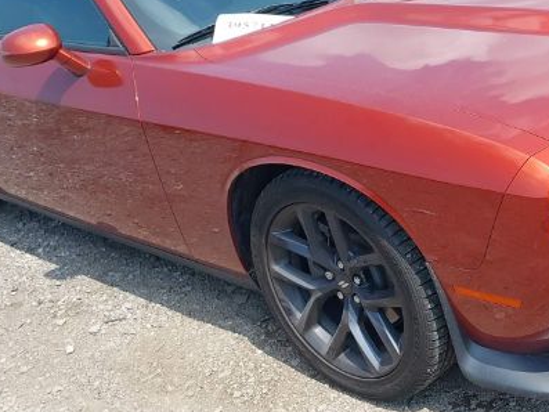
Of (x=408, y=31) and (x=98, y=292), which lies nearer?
(x=408, y=31)

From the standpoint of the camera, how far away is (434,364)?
9.02 ft

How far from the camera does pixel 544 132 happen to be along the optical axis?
228 cm

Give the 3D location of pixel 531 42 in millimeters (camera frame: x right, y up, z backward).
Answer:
(729, 464, -2654)

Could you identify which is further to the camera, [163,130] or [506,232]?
[163,130]

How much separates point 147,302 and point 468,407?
5.17 ft

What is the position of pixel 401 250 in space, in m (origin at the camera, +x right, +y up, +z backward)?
(0.35, -0.12, -2.60)

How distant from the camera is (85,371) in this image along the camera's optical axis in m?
3.71

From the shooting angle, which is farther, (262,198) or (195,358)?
(195,358)

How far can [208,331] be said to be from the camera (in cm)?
372

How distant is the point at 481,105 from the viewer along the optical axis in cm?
242

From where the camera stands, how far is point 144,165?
3369mm

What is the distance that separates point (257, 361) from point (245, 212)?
61 centimetres

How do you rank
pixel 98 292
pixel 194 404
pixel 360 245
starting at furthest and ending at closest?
pixel 98 292, pixel 194 404, pixel 360 245

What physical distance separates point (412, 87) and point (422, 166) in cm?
28

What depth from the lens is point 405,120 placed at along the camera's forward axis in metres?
2.48

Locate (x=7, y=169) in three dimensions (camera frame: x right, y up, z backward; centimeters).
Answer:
(-116, 16, -428)

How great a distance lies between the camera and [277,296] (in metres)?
3.18

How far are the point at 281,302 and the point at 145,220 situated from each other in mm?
671

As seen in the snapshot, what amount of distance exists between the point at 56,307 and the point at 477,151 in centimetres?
247

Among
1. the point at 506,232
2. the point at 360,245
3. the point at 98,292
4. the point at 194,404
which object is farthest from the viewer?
the point at 98,292

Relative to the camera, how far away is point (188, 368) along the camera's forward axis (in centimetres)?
354

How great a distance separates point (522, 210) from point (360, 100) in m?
0.59
